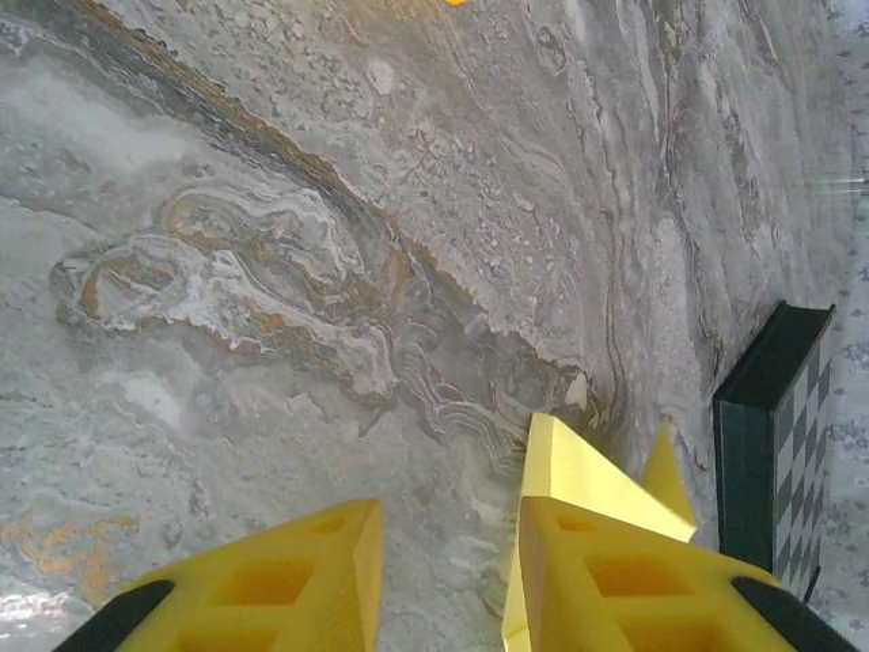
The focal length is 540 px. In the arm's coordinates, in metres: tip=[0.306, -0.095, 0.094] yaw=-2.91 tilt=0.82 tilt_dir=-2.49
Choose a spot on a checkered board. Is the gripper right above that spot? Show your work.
Checkered board: at (781, 435)
Spot straight below the gripper: (247, 421)
Error right in the image ~ 0.409 m
Error up in the image ~ -0.095 m
Image right, in the arm's axes = (cos(yaw), sin(yaw)) = (cos(-2.91), sin(-2.91)) = (-0.973, -0.230)
Image up, in the arm's axes = (-sin(yaw), cos(yaw)) = (0.230, -0.973)
Move = error right * image right + error up * image up = 0.409 * (-0.973, -0.230) + (-0.095) * (0.230, -0.973) = (-0.420, -0.002) m
Goal = tip + move = (0.306, -0.095) + (-0.420, -0.002) = (-0.114, -0.097) m
Length of the move = sqrt((-0.420)**2 + (-0.002)**2) = 0.420 m
Lined up (within 0.02 m)? 0.420 >= 0.02, so no
